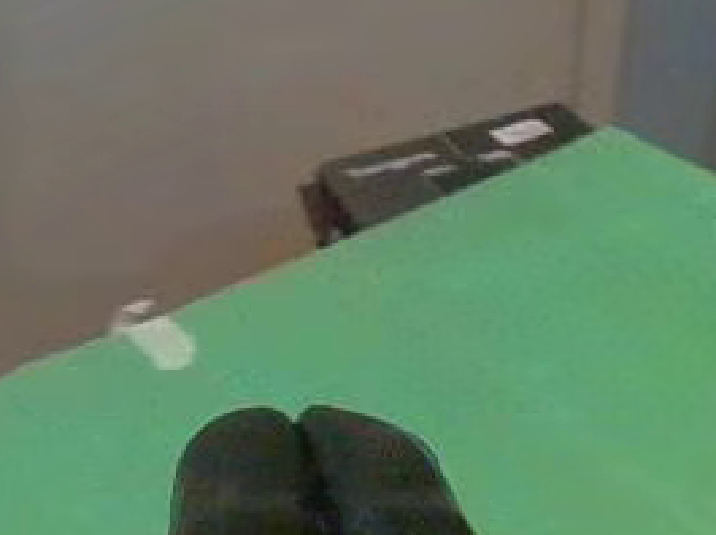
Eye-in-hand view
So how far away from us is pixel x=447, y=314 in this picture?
41.7cm

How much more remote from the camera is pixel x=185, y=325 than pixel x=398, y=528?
35.9cm

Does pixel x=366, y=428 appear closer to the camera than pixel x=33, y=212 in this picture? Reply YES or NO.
YES

